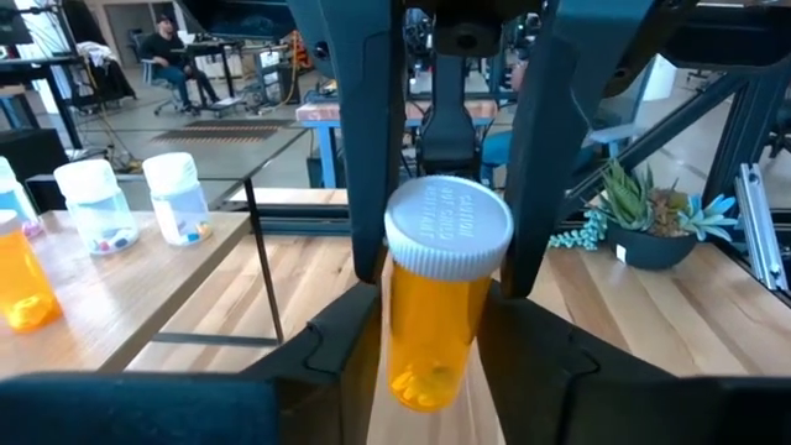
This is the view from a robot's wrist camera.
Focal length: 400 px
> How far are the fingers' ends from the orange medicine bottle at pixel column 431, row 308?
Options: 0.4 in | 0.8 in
0.8 in
